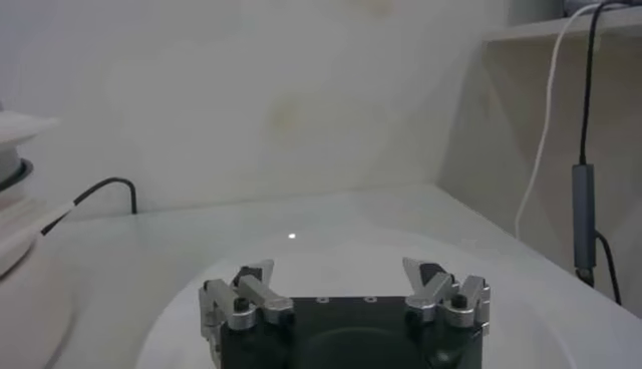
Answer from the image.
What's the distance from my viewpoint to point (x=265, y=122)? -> 55 centimetres
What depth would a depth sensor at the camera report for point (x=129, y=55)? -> 48 centimetres
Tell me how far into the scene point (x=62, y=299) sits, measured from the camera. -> 30 centimetres
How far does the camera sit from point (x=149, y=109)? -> 51 centimetres
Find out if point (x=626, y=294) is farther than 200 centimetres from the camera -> nope
